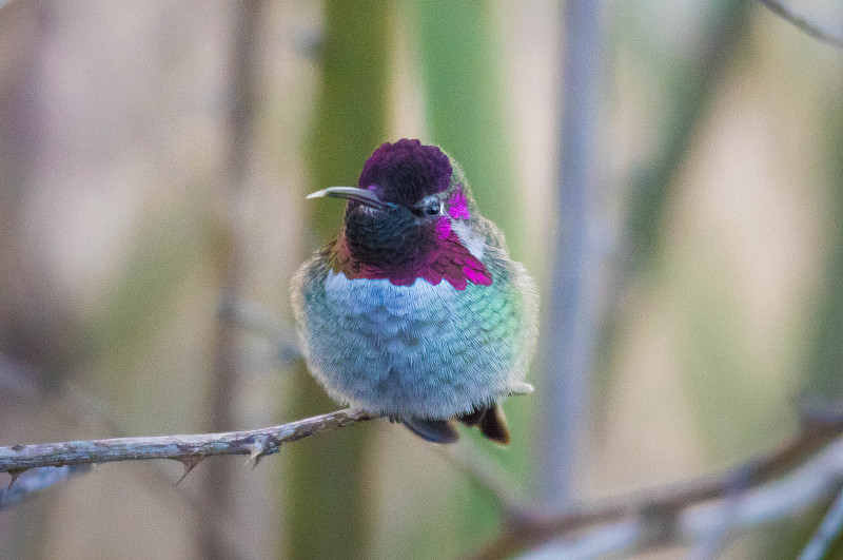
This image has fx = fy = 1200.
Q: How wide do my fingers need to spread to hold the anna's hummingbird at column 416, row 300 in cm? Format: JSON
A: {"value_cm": 4.5}
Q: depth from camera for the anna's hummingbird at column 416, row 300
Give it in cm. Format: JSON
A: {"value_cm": 22.9}
